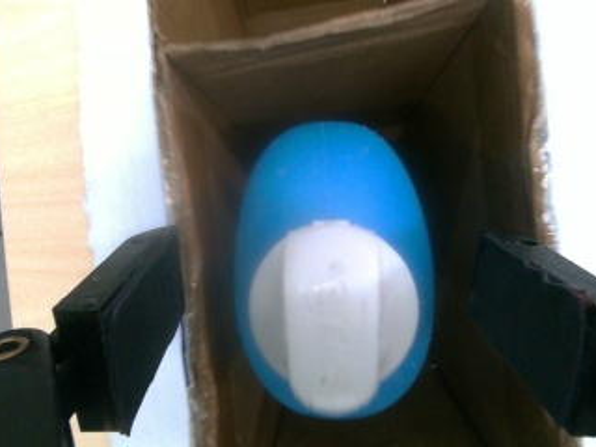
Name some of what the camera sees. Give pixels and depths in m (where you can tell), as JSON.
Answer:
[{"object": "box", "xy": [200, 187], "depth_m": 0.126}, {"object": "blue bottle", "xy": [330, 270]}]

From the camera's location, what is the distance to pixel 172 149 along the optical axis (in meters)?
0.113

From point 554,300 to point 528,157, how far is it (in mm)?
50

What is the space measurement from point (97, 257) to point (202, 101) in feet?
0.676

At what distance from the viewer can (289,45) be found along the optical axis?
0.378 feet

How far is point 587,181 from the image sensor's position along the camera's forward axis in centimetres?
25.3

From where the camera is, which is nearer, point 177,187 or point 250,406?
point 177,187

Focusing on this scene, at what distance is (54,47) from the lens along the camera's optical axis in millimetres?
302

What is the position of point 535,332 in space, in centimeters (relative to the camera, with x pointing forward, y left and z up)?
(7.3, -4.3, -2.0)

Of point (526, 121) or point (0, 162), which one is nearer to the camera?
point (526, 121)

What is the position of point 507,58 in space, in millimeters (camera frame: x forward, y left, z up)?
(110, -56, 44)

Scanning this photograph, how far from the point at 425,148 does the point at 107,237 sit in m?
0.227

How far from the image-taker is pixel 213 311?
0.395ft

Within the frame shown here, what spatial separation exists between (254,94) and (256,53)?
0.100ft

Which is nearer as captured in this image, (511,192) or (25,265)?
(511,192)

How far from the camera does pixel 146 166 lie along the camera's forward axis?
28.2 centimetres

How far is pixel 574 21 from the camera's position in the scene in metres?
0.255

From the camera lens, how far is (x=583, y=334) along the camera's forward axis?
62 mm
